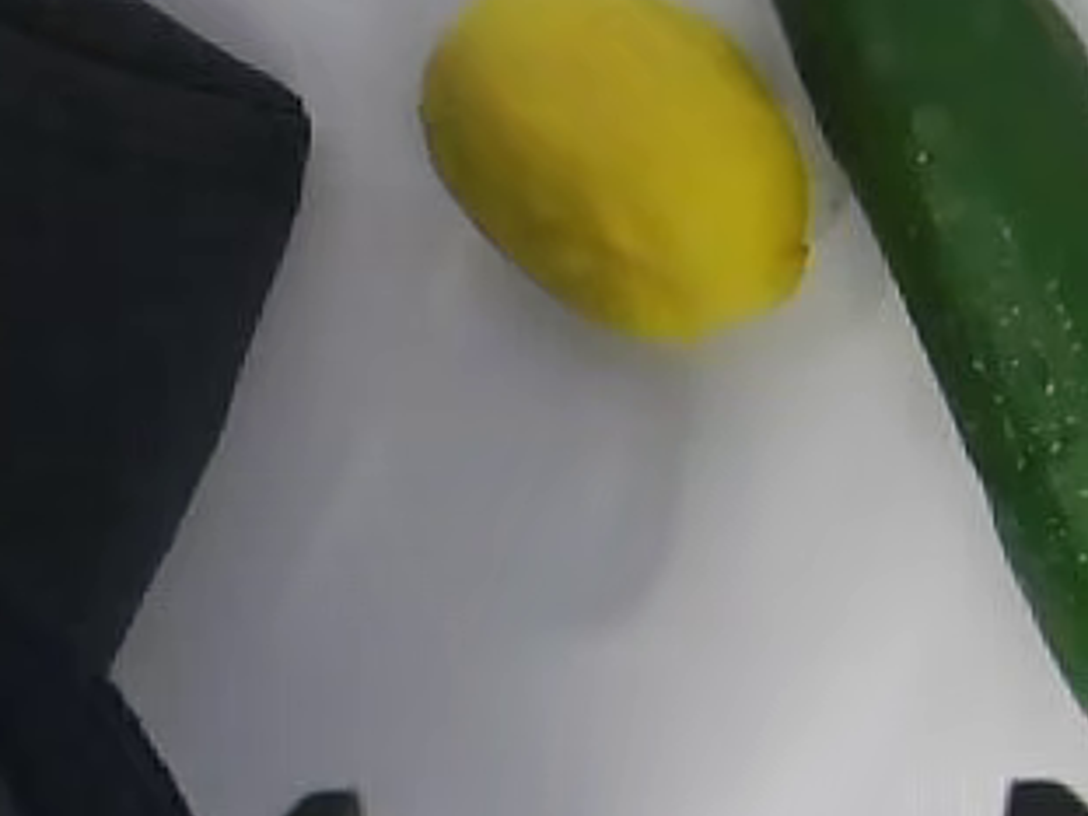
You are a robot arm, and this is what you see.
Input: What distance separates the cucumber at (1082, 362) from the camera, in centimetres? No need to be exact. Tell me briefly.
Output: From the lens, the cucumber at (1082, 362) is about 28 cm away.
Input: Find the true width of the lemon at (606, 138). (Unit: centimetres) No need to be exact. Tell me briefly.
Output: The lemon at (606, 138) measures 7 cm across.
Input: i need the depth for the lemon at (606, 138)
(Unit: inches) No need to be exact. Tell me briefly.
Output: From the viewpoint of this photo, the lemon at (606, 138) is 11 in away.
